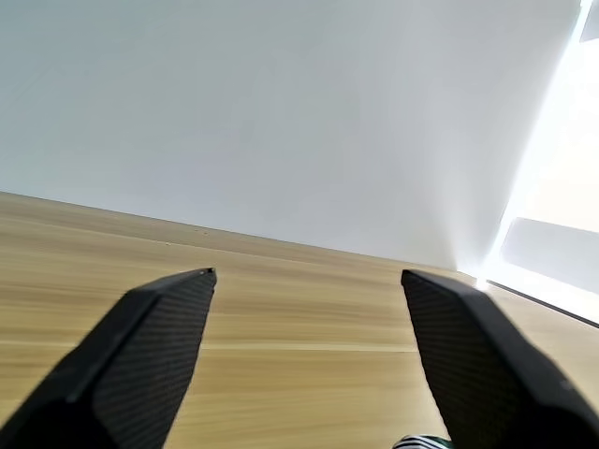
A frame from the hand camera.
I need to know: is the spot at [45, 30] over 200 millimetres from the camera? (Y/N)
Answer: Y
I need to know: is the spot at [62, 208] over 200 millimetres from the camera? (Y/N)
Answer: Y
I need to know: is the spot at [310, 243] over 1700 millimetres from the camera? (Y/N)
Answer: N
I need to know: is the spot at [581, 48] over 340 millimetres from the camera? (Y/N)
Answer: Y
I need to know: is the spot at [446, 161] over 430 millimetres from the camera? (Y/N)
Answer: Y
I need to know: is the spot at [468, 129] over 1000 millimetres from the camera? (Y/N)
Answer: N
